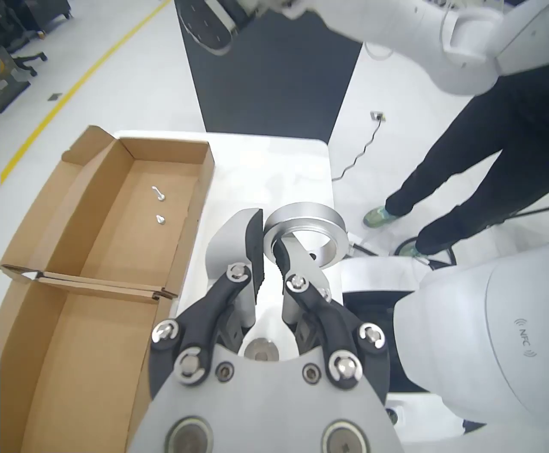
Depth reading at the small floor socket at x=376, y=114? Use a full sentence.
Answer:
In this image, the depth of the small floor socket at x=376, y=114 is roughly 69.1 inches.
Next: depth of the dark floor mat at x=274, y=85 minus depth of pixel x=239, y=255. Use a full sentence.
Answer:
The distance from the camera to the dark floor mat at x=274, y=85 minus the distance to pixel x=239, y=255 comes out to 33.6 inches.
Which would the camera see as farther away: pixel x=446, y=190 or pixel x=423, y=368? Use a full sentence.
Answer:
When pixel x=446, y=190 and pixel x=423, y=368 are compared by camera distance, the farther is pixel x=446, y=190.
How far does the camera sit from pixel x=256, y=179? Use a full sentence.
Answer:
From where the picture was taken, pixel x=256, y=179 is about 19.2 inches away.
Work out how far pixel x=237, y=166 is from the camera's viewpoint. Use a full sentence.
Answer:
The distance between the lens and pixel x=237, y=166 is 19.7 inches.
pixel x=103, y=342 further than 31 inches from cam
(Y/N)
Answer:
N
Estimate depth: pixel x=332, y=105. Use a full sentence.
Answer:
Pixel x=332, y=105 has a depth from the camera of 39.7 inches.
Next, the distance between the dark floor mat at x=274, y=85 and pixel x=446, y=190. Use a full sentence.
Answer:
The 3D distance between the dark floor mat at x=274, y=85 and pixel x=446, y=190 comes to 55.5 inches.
